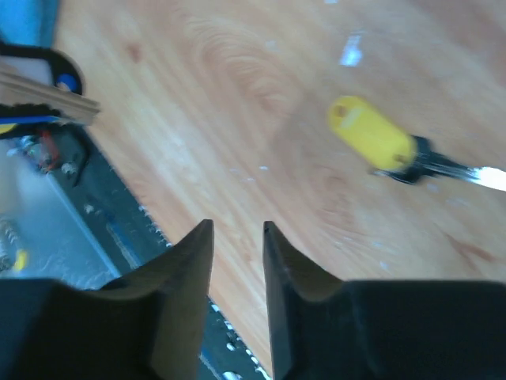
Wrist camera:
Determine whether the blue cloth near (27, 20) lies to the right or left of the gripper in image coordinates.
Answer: Left.
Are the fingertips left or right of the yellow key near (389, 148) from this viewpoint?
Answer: Left.
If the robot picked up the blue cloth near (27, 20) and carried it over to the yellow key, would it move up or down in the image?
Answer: Down.
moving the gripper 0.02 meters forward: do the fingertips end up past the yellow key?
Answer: No.
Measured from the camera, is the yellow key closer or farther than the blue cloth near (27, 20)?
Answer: Closer.
